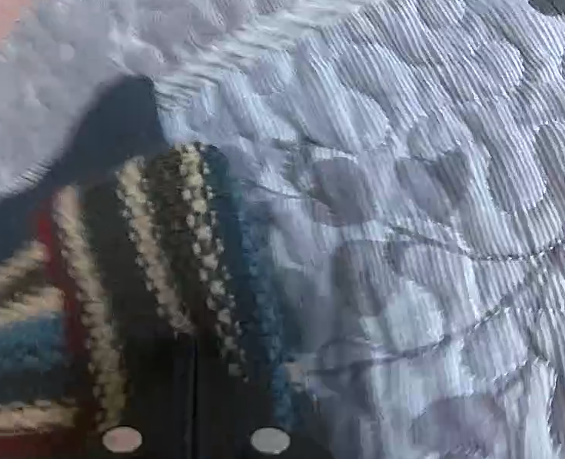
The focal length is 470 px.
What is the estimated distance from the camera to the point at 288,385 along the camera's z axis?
12.3cm

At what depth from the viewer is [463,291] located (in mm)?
110

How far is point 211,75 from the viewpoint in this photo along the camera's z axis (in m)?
0.17

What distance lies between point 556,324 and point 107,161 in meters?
0.17

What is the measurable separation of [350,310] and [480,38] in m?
0.09

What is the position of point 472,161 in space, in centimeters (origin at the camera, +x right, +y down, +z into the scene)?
(5.0, -1.7, 11.5)

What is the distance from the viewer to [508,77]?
114mm

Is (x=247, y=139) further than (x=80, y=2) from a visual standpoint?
No

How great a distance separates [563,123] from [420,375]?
73 millimetres

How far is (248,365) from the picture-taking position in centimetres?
12.3

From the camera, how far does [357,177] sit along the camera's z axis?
13.1cm

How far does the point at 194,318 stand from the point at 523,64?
0.12 m

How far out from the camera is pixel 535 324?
0.10 m

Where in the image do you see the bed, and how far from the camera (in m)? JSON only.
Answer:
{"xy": [543, 231], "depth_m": 0.102}

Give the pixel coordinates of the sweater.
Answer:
(121, 268)

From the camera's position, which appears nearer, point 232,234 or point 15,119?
point 232,234

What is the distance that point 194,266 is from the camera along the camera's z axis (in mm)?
133

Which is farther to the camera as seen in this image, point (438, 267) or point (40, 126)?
point (40, 126)

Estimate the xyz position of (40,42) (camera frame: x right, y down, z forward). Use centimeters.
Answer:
(-15.1, -12.2, 25.7)
